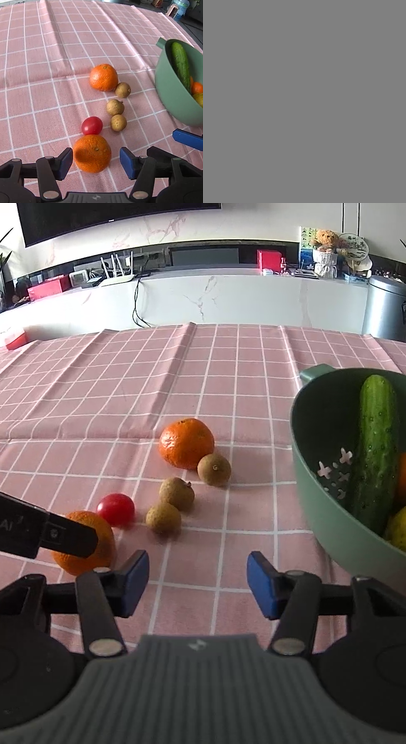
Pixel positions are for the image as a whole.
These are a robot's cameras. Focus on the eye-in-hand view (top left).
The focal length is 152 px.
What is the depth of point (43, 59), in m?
0.25
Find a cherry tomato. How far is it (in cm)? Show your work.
Position in the image: (92, 125)
Edge pixels: (81, 126), (102, 125)
Size in the image = √((102 - 81)² + (126 - 125)²) = 21 px
Actual size ≈ 2.8 cm
Depth = focal length · actual size / size in the image = 152 · 2.8 / 21 = 20.3 cm
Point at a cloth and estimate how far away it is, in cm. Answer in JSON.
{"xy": [13, 59], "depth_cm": 23.3}
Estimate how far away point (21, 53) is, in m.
0.24
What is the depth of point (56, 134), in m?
0.20
